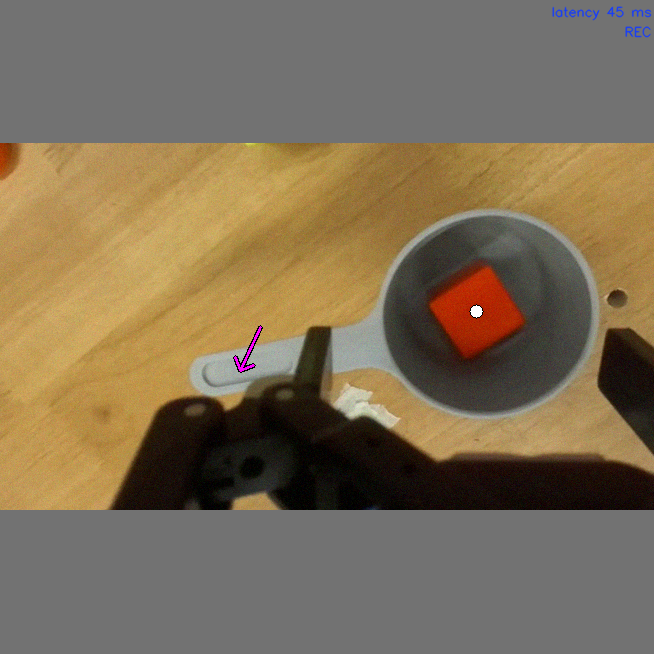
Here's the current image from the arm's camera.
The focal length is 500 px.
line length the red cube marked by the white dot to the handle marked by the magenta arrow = 10.7 centimetres.
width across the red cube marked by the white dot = 3.3 centimetres.
